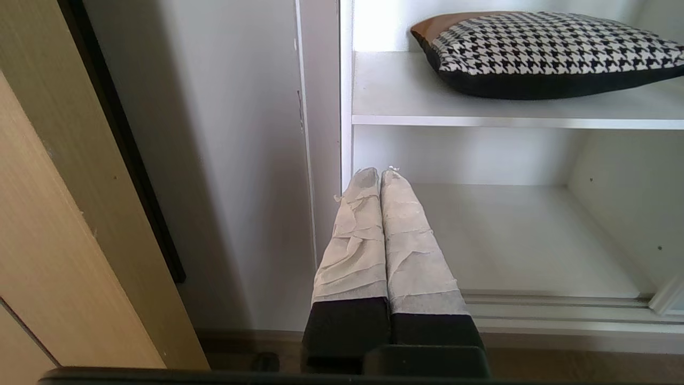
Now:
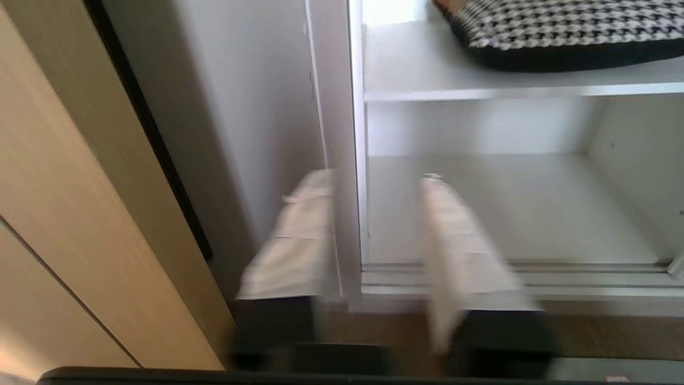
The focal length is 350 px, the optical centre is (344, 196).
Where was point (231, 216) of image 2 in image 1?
[208, 239]
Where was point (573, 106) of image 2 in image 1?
[551, 138]
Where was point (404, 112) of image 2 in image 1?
[390, 137]
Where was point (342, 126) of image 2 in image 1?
[329, 149]
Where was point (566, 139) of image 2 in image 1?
[547, 172]
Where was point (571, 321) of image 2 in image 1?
[556, 356]
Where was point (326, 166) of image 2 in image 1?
[310, 190]
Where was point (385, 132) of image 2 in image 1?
[370, 158]
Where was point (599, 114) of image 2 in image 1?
[578, 148]
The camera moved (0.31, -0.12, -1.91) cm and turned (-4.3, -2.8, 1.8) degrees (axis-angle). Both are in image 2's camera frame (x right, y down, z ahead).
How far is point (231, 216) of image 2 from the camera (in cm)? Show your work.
Same point in image 1: (208, 239)
Lens distortion: small
Corrected for the turn = (208, 239) rotated by (4.3, 2.8, -1.8) degrees = (229, 216)
Parallax in x = 229 − 231 = -2 px, too small to triangulate
Depth by eye ≈ 62.8 cm
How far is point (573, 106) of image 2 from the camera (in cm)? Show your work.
Same point in image 1: (551, 138)
Lens distortion: small
Corrected for the turn = (551, 138) rotated by (4.3, 2.8, -1.8) degrees = (576, 101)
Parallax in y = 101 − 106 = -5 px, too small to triangulate
Depth by eye ≈ 107.7 cm
